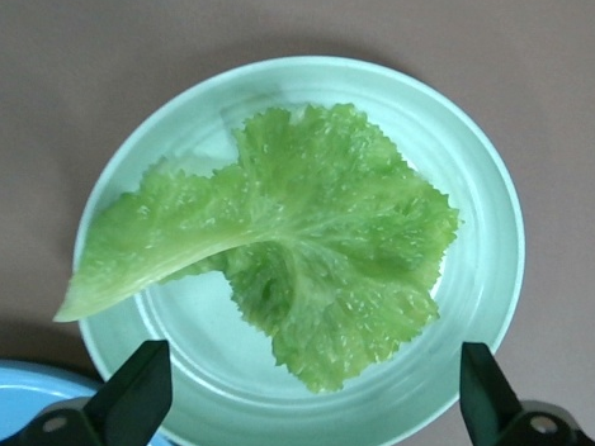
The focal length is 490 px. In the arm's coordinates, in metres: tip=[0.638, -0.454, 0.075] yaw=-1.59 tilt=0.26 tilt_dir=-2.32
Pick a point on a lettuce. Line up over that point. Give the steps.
Lettuce: pixel (326, 235)
Spot straight below the gripper: (298, 293)
Offset right in the image ≈ 0.015 m
Offset up in the image ≈ 0.024 m
Image right, in the arm's axes = (cos(yaw), sin(yaw)) = (cos(-1.59), sin(-1.59)) = (-0.019, -1.000)
Image up, in the arm's axes = (-sin(yaw), cos(yaw)) = (1.000, -0.019)
Move = offset right × image right + offset up × image up = 0.015 × (-0.019, -1.000) + 0.024 × (1.000, -0.019) = (0.024, -0.015) m
Target = tip + move = (0.638, -0.454) + (0.024, -0.015) = (0.662, -0.469) m
Length of the move = √(0.024² + (-0.015)²) = 0.028 m
Lined up to begin with (within 0.02 m)? 0.028 ≥ 0.02, so no
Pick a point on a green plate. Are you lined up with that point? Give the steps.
Green plate: pixel (242, 412)
Spot straight below the gripper: (298, 293)
Offset right in the image ≈ -0.029 m
Offset up in the image ≈ -0.067 m
Image right, in the arm's axes = (cos(yaw), sin(yaw)) = (cos(-1.59), sin(-1.59)) = (-0.019, -1.000)
Image up, in the arm's axes = (-sin(yaw), cos(yaw)) = (1.000, -0.019)
Move = offset right × image right + offset up × image up = -0.029 × (-0.019, -1.000) + (-0.067) × (1.000, -0.019) = (-0.066, 0.030) m
Target = tip + move = (0.638, -0.454) + (-0.066, 0.030) = (0.572, -0.424) m
Length of the move = √((-0.066)² + 0.030²) = 0.072 m
Lined up (within 0.02 m)? 0.072 ≥ 0.02, so no
